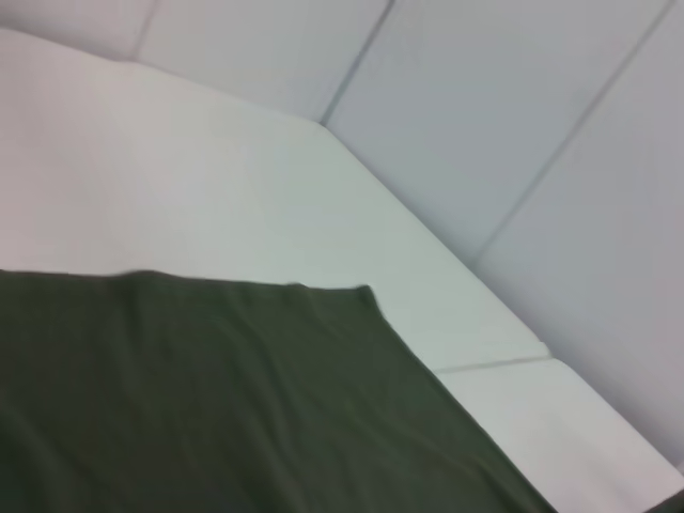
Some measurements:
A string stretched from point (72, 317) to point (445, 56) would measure 82 cm.
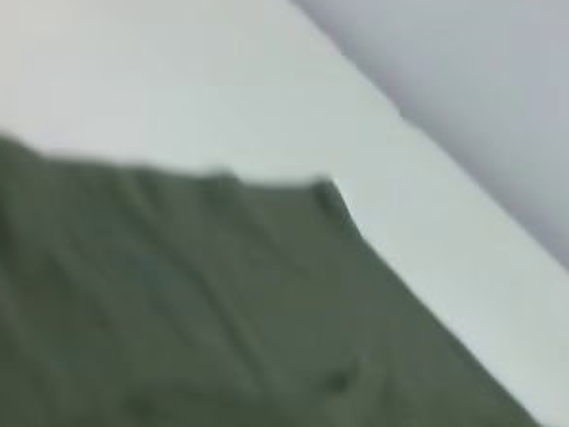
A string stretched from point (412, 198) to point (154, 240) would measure 36 cm.
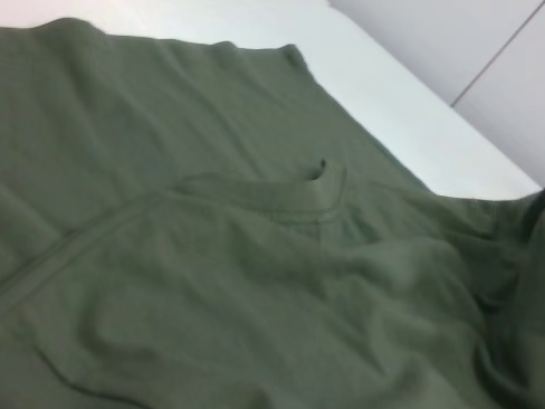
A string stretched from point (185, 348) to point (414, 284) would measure 20 cm.
